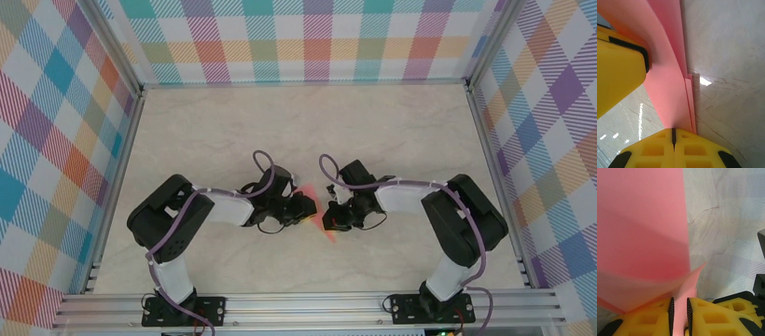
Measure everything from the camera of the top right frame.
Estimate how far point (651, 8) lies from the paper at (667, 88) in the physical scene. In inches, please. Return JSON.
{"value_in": 1.7}
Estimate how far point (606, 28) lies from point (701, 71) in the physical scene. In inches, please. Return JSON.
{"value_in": 2.6}
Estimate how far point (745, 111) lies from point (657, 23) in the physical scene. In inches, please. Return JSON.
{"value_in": 2.3}
